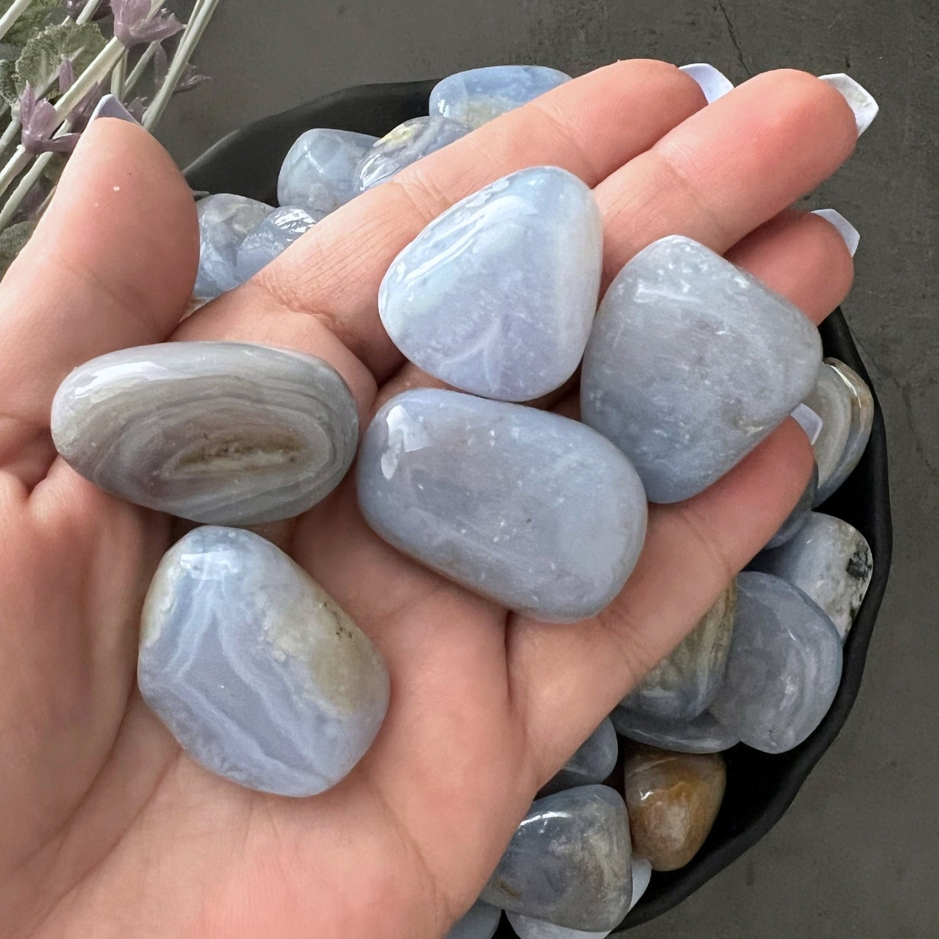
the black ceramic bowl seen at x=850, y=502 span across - 18.0 cm
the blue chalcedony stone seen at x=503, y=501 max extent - 4.9 cm
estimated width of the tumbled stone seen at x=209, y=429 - 2.8 cm
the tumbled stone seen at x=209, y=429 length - 4.8 cm
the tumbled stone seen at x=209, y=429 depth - 22.4 cm
